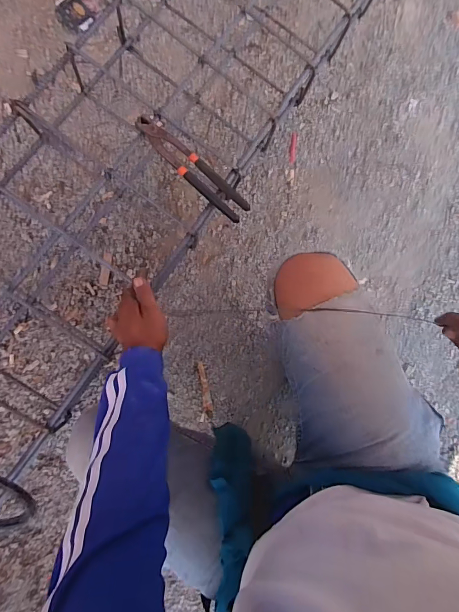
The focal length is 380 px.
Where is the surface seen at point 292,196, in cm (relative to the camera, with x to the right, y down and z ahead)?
(15.4, -26.6, 90.8)

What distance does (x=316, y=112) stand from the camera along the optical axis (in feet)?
3.09

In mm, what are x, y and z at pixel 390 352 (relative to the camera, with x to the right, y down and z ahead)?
(206, 59, 480)

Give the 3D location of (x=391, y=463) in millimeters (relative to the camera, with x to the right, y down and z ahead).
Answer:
(198, 191, 462)

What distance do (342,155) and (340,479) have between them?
766mm

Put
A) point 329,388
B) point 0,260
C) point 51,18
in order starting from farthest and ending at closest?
point 51,18
point 0,260
point 329,388

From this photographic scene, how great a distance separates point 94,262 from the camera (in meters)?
0.84

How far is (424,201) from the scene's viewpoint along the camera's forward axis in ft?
3.10

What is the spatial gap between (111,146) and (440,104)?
0.85 metres

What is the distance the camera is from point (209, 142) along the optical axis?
91.5cm

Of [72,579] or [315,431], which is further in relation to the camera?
[315,431]

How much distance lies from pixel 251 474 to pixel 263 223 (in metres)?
0.56

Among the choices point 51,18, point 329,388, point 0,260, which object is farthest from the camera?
point 51,18

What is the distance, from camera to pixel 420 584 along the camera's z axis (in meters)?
0.24

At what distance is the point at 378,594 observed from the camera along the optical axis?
24.0 cm

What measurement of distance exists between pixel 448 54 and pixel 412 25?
12.5 centimetres

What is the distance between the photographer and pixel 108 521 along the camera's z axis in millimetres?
358

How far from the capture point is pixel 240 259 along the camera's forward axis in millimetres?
878

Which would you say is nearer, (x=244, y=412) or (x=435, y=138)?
(x=244, y=412)

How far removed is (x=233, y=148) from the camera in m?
0.92

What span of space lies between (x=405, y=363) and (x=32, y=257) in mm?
883

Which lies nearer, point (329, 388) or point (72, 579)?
point (72, 579)

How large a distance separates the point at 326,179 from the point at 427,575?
0.84 m
